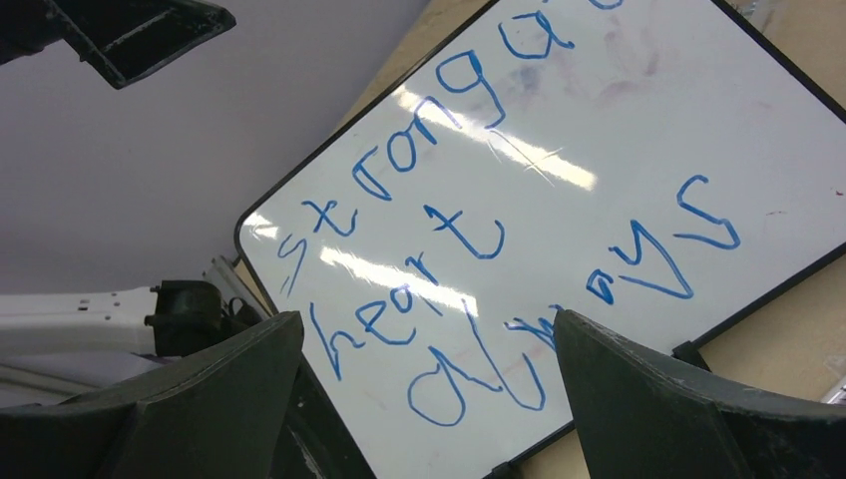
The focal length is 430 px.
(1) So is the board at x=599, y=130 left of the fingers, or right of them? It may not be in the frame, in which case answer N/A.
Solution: right
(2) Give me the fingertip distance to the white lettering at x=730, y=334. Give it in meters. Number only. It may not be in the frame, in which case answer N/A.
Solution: N/A
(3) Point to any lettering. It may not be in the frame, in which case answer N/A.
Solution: x=469, y=235
